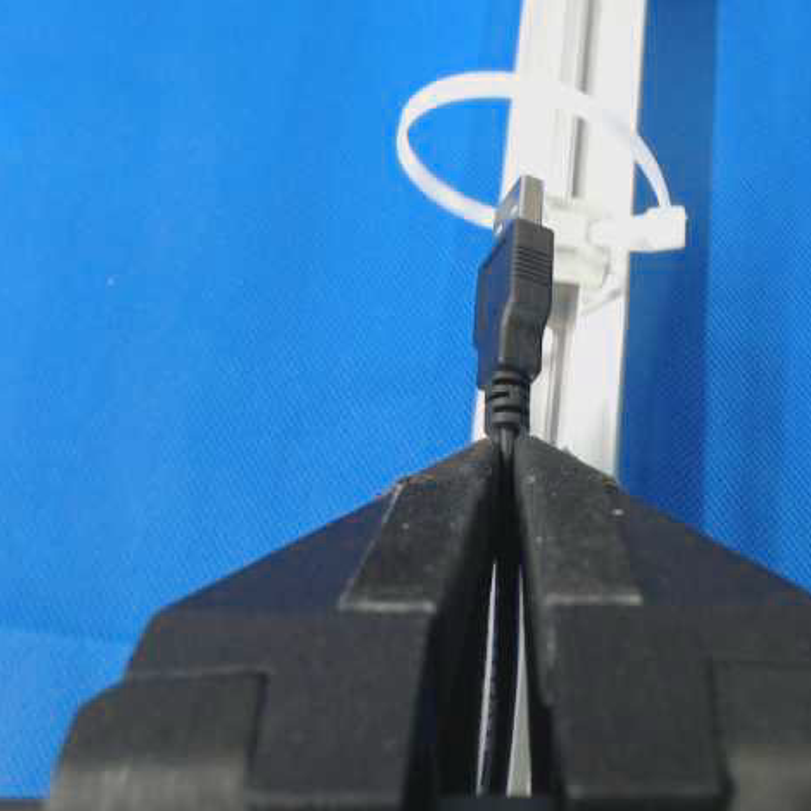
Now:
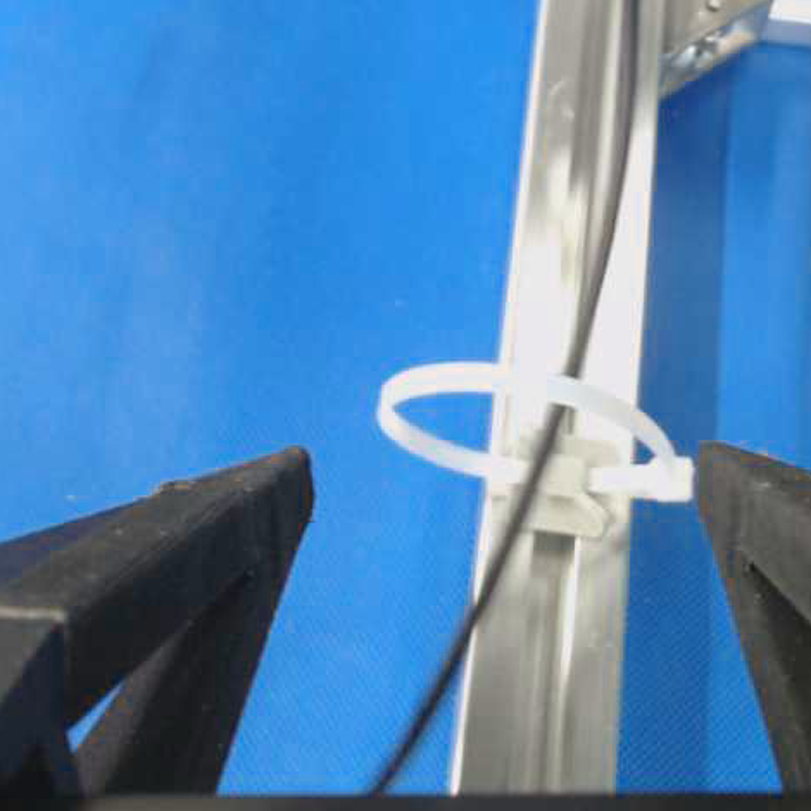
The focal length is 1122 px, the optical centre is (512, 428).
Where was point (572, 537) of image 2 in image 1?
[575, 287]
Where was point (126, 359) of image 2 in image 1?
[158, 162]
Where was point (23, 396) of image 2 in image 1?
[62, 194]
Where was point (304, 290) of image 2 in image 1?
[323, 102]
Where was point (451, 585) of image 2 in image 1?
[463, 358]
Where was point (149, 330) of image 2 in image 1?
[178, 137]
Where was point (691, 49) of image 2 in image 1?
out of view
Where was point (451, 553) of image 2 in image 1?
[463, 329]
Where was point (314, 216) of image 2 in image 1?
[331, 38]
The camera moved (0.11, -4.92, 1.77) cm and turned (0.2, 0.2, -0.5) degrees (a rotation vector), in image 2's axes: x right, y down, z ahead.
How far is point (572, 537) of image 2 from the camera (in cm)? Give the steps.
In image 1: (575, 287)
Lens distortion: small
Corrected for the turn = (575, 287) rotated by (-0.2, -0.2, 0.5) degrees = (572, 292)
Parallax in y = 292 - 537 = -245 px
Pixels from centre = 292 - 428 = -136 px
Depth = (focal length · move down - pixels from centre · move ahead) / parallax = (1122 · (-4.92) - (-136) · 1.77) / (-245) = (-5520.24 - (-240.72)) / (-245) = -5279.52 / (-245) = 21.5 cm
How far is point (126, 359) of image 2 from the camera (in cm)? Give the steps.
In image 1: (158, 162)
Lens distortion: small
Corrected for the turn = (158, 162) rotated by (-0.2, -0.2, 0.5) degrees = (156, 163)
Parallax in y = 163 - 359 = -196 px
Pixels from centre = 163 - 428 = -265 px
Depth = (focal length · move down - pixels from centre · move ahead) / parallax = (1122 · (-4.92) - (-265) · 1.77) / (-196) = (-5520.24 - (-469.05)) / (-196) = -5051.19 / (-196) = 25.8 cm
